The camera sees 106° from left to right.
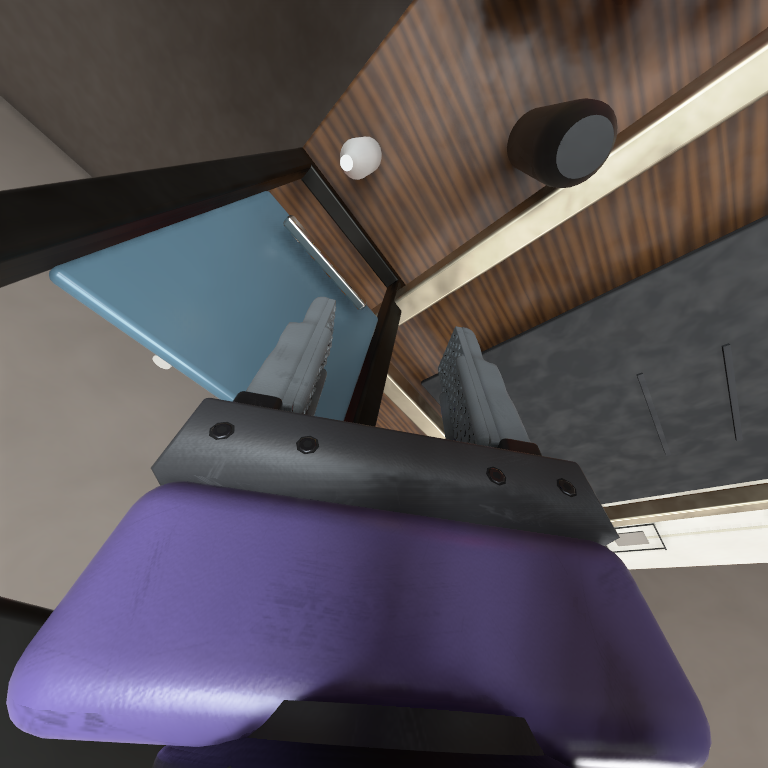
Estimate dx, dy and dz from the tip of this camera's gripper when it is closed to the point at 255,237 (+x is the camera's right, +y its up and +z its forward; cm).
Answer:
(-13.3, 12.2, 13.6)

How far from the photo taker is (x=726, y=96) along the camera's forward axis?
283 millimetres

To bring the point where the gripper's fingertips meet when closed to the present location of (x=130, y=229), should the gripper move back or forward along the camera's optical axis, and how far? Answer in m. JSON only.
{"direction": "forward", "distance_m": 0.044}

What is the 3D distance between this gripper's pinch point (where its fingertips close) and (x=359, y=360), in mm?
196

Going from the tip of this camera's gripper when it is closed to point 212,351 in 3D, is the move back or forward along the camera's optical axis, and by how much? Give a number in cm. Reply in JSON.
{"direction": "forward", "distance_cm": 5.2}

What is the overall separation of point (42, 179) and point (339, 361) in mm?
1654

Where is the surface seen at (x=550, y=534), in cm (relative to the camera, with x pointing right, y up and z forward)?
(3.5, -3.2, 6.0)

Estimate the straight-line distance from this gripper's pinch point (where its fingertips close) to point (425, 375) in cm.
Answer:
57.0

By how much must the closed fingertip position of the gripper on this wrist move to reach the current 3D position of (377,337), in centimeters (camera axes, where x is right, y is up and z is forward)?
(-1.3, 4.0, 24.8)

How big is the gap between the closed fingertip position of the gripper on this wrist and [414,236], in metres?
0.430

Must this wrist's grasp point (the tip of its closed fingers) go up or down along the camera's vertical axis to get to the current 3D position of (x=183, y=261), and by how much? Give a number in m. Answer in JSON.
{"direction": "up", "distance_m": 0.067}

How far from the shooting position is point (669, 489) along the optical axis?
26.82 inches

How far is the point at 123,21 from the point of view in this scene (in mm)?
909

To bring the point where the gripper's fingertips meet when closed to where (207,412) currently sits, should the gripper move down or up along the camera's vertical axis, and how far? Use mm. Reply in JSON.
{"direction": "down", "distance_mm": 31}

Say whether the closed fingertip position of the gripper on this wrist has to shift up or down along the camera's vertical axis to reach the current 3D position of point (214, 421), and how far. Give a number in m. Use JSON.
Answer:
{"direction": "down", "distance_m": 0.033}

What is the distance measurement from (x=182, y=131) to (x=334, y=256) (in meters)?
1.102

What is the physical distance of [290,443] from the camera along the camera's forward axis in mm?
61

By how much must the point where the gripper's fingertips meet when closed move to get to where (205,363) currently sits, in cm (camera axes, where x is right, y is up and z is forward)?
(-12.6, -1.1, 4.5)

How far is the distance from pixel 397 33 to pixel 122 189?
39.9 cm

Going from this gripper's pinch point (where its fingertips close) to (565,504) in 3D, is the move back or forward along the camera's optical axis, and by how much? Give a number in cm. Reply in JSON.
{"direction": "back", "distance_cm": 8.8}
